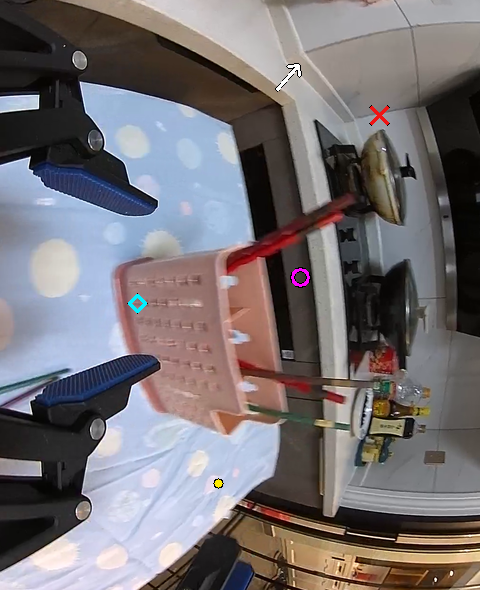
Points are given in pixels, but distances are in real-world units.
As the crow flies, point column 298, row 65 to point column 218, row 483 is nine hundred seventy-three millimetres.
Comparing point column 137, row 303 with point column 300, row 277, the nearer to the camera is point column 137, row 303.
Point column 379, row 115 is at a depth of nine hundred sixty-four millimetres.
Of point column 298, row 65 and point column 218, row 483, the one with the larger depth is point column 298, row 65.
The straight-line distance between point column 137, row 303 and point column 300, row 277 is five hundred thirteen millimetres.
